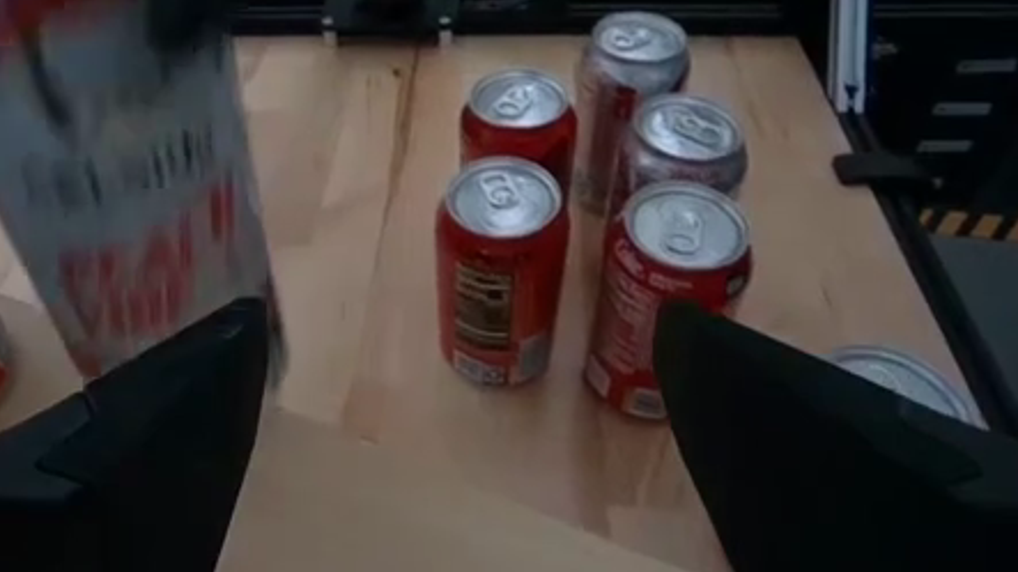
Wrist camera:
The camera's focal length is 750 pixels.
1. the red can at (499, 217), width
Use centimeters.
6.0 centimeters
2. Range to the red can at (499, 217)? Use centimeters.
34.5 centimeters
